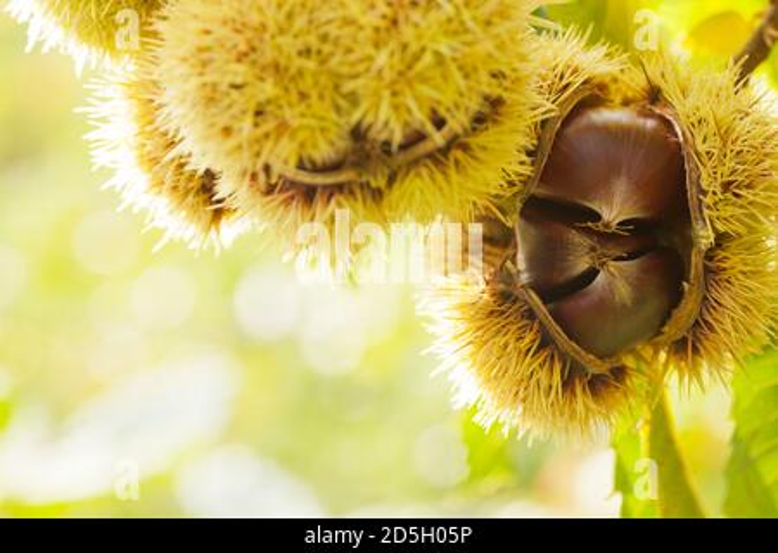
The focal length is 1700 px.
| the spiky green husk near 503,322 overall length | 7.5 cm |
